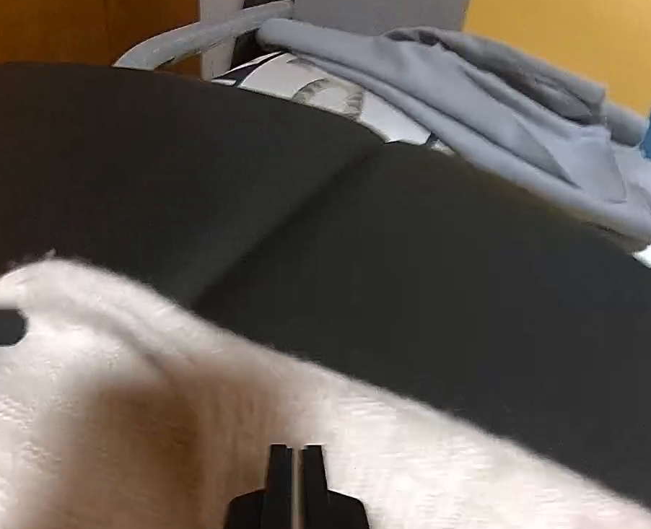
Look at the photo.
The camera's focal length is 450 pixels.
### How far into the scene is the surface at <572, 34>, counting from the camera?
63.0 cm

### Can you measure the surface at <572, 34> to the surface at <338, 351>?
76.4 cm

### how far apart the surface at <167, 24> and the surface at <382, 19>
82.4 cm

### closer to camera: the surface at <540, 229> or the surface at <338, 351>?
the surface at <338, 351>

